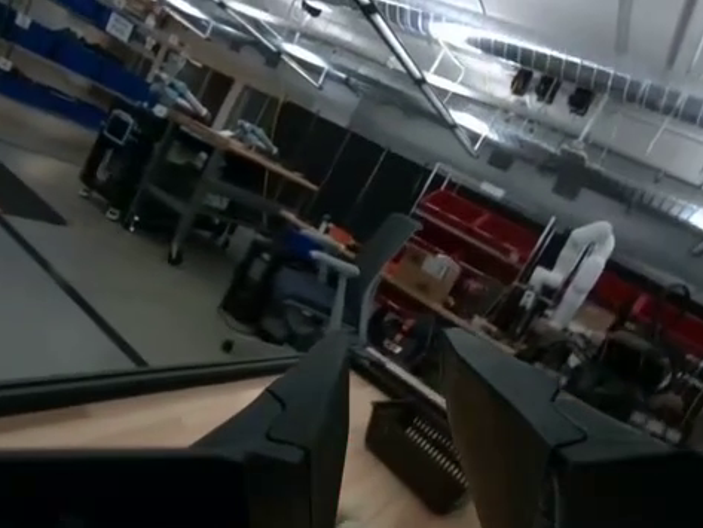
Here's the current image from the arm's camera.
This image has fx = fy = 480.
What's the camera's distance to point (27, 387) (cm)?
Around 37.0cm.
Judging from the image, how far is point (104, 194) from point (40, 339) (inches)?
Around 87.4in.
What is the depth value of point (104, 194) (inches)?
Around 151.1in.
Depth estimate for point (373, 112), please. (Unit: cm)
Around 507.9cm.
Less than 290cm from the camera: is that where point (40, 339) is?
Yep.
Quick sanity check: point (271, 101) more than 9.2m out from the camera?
Nope.
